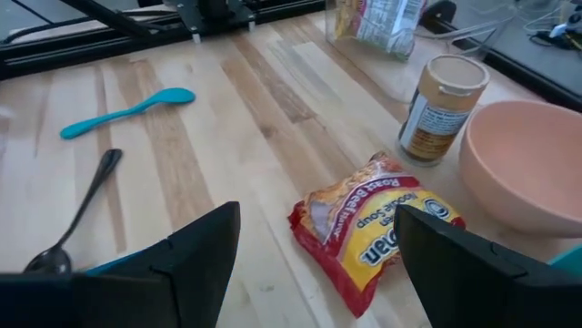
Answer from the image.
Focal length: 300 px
**Question:** If you cut the photo in half but wanted to keep the pink bowl at (x=520, y=158), which half would you keep, left or right?
**Answer:** right

**Question:** To slide the pink bowl at (x=520, y=158) toward the centre of the photo, which side of it should I push, left or right?
**Answer:** right

